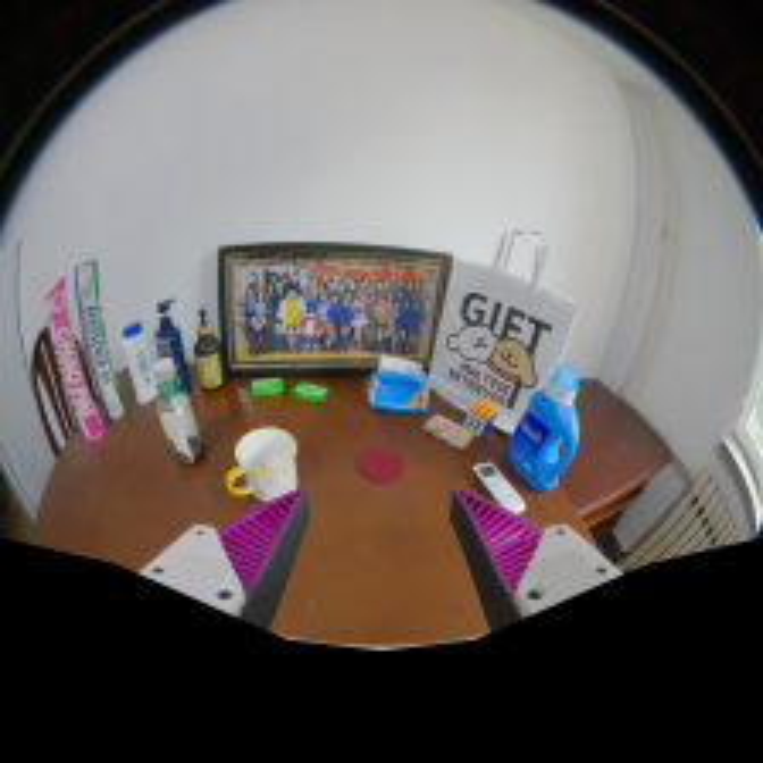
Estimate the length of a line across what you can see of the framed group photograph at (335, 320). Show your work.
Real size ≈ 31.7 cm
Edge pixels: (335, 246), (335, 369)
Apparent size = 369 − 246 = 123 px
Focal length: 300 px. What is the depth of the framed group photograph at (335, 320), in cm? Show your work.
Distance = focal length × real size ÷ apparent size = 300 × 31.7 ÷ 123 = 77.3 cm
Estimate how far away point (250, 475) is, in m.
0.39
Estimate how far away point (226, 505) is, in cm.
40.3
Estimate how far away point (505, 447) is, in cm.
59.0
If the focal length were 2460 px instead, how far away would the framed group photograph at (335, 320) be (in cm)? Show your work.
Distance = focal length × real size ÷ apparent size = 2460 × 31.7 ÷ 123 = 634.0 cm
